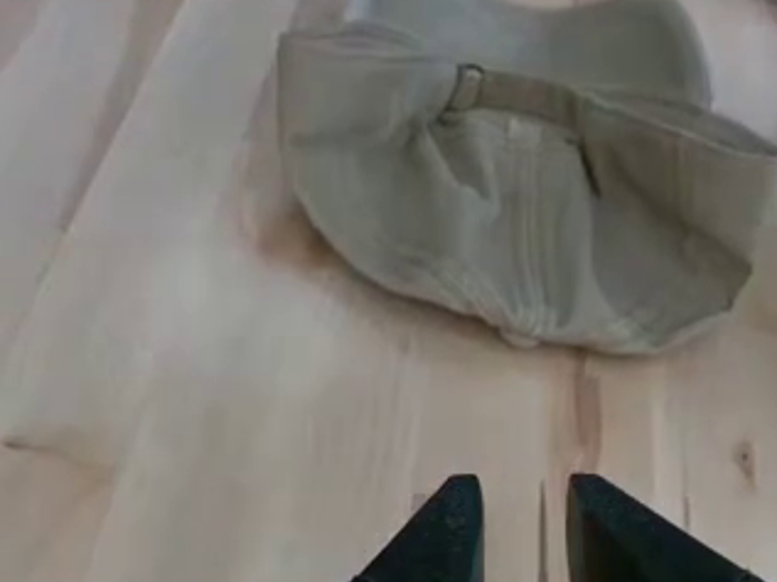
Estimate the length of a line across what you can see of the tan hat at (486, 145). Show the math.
Actual size ≈ 18.0 cm
Endpoints: (281, 100), (763, 207)
Size in the image = √((763 − 281)² + (207 − 100)²) = 494 px
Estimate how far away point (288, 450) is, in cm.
25.4
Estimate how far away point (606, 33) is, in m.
0.385
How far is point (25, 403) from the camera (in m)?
0.236
